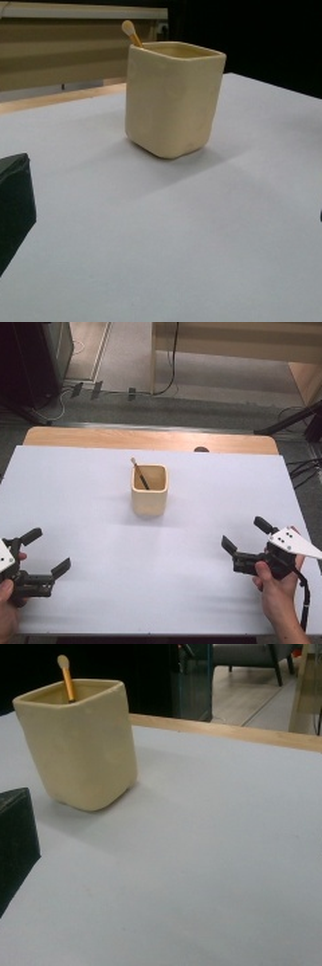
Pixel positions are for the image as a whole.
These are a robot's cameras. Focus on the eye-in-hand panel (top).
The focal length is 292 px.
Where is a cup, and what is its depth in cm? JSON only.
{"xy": [172, 97], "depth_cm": 28.2}
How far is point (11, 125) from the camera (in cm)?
37.7
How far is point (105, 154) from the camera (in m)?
0.330
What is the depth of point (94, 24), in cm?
164.7
